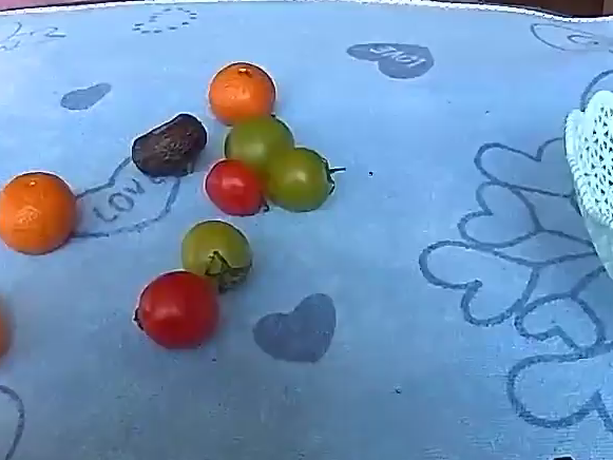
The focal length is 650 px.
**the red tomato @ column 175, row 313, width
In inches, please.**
Approximately 1.2in

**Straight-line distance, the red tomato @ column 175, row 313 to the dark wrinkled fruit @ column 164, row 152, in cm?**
Approximately 11.7cm

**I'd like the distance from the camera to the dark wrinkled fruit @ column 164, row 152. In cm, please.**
Approximately 32.2cm

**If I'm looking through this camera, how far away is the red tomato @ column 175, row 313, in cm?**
Approximately 23.5cm

